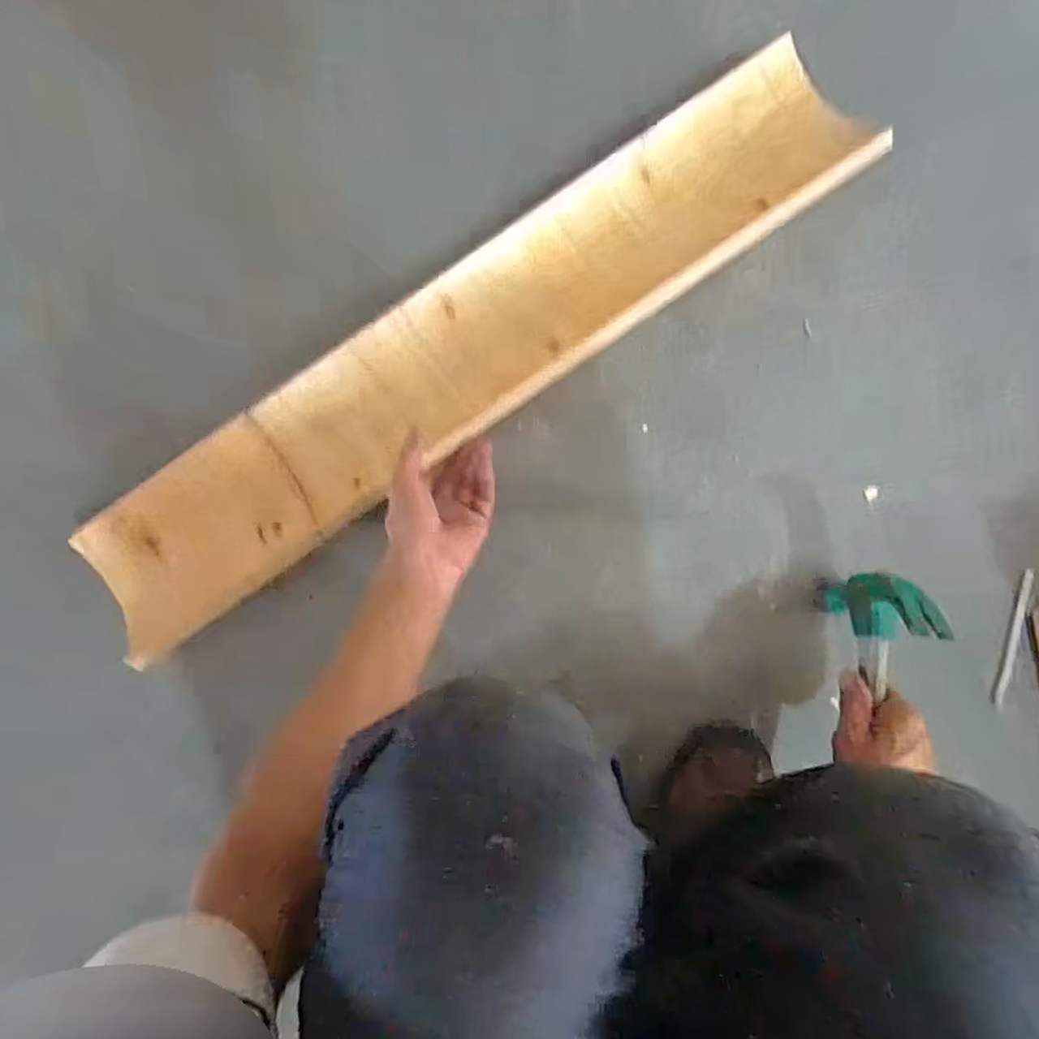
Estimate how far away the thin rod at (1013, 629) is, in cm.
57.5
